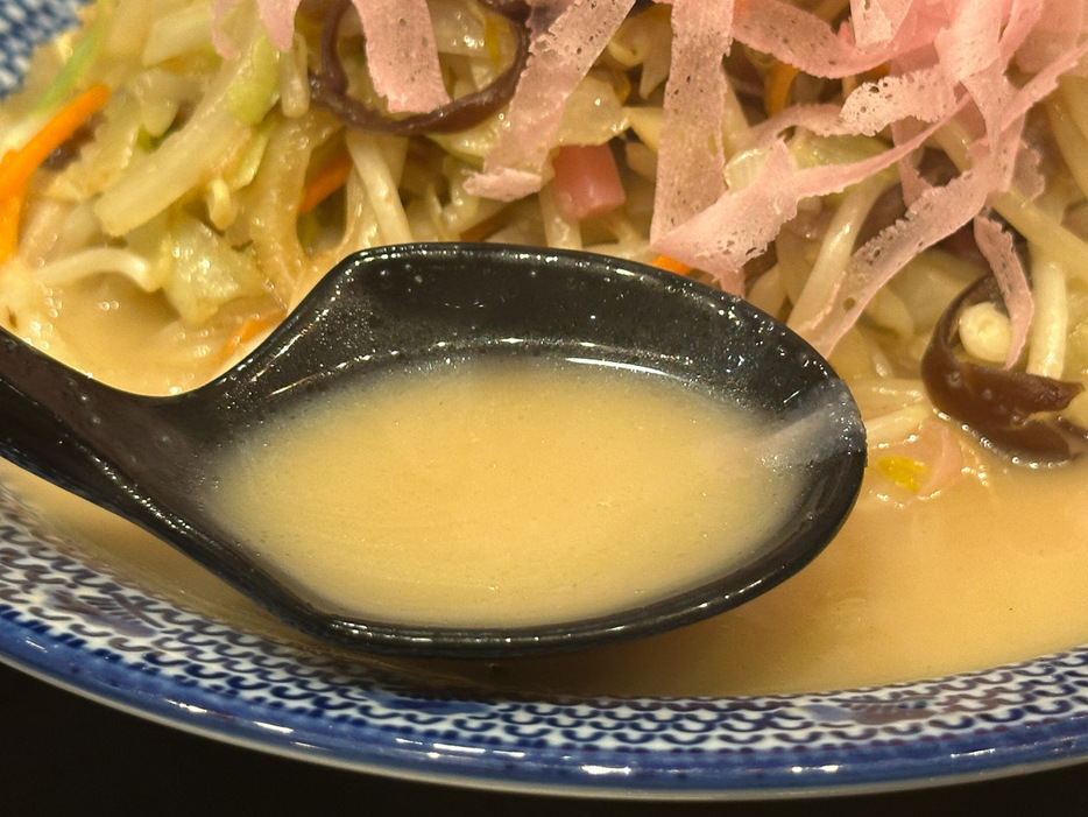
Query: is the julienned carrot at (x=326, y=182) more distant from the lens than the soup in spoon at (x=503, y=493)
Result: yep
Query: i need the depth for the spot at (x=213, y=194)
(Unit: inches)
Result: Its depth is about 8.0 in.
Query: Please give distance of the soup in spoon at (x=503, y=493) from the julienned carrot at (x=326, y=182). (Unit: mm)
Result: ~57 mm
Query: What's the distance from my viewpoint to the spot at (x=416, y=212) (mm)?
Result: It's 211 mm away.
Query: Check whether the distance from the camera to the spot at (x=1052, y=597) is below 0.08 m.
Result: nope
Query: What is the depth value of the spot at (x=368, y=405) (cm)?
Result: Its depth is about 18.0 cm.
